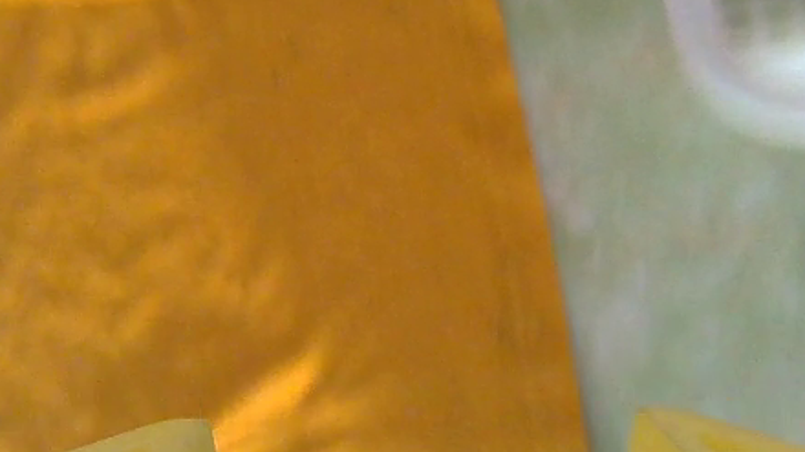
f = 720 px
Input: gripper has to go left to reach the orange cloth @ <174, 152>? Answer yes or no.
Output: yes
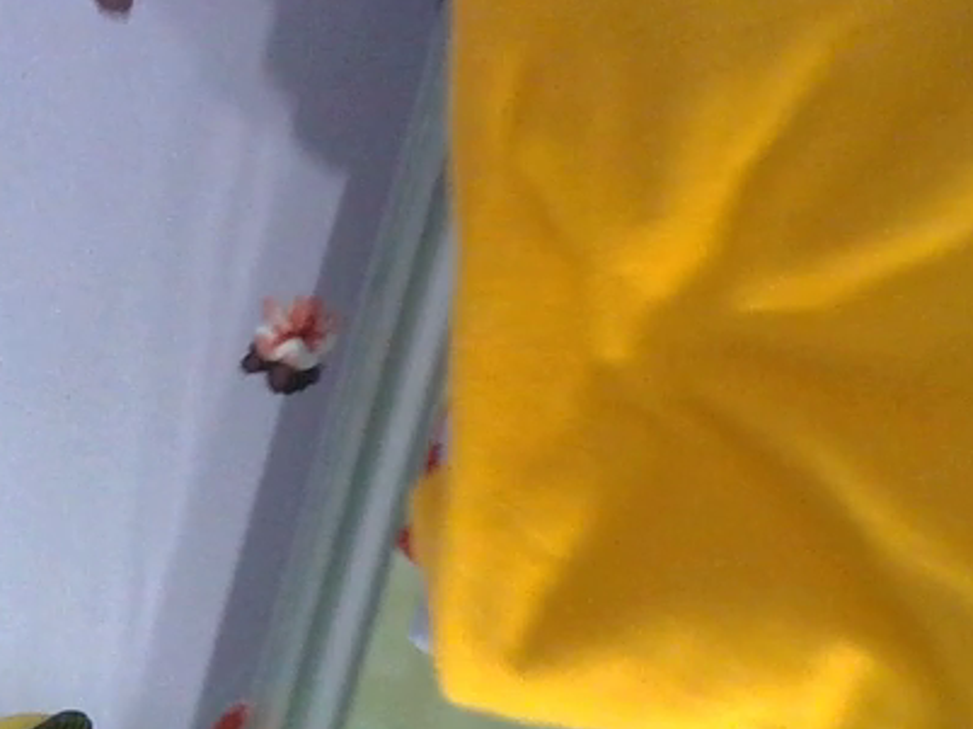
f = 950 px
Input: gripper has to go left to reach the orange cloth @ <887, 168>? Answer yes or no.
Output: no
